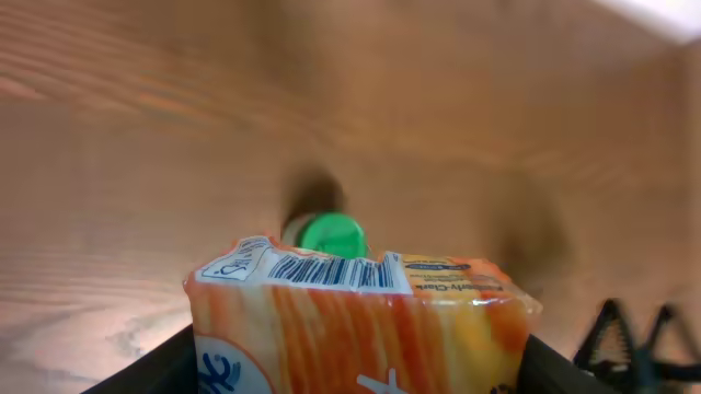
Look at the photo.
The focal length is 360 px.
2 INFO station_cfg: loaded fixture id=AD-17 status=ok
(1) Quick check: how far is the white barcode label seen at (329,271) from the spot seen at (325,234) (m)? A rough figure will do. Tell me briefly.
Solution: Around 0.26 m, point to point.
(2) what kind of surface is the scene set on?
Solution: It's a brown wood-grain surface.
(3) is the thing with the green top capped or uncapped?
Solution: capped
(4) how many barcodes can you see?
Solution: There is one barcode.
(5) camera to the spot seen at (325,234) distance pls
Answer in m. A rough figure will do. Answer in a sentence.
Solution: The spot seen at (325,234) sits about 0.33 m away.
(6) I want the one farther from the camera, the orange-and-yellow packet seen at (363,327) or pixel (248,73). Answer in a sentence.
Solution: Pixel (248,73) is deeper.
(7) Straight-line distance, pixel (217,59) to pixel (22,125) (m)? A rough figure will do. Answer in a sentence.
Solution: It's about 0.18 m.
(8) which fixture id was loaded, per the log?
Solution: AD-17
